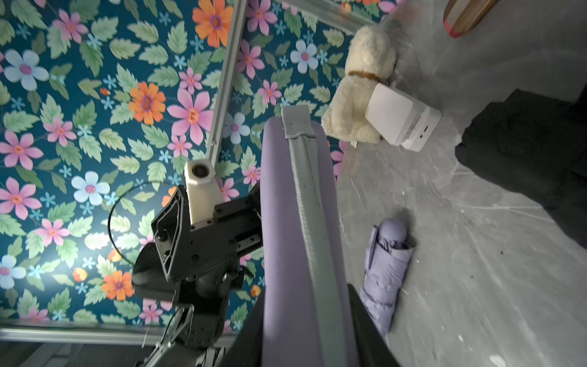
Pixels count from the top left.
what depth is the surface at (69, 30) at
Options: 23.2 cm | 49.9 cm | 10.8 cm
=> 49.9 cm
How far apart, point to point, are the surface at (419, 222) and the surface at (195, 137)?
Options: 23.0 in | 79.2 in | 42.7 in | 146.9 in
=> 23.0 in
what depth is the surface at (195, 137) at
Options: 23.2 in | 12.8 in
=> 23.2 in
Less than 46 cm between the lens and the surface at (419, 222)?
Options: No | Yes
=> Yes
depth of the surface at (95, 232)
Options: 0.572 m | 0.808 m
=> 0.572 m
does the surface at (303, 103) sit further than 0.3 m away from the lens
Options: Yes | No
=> Yes
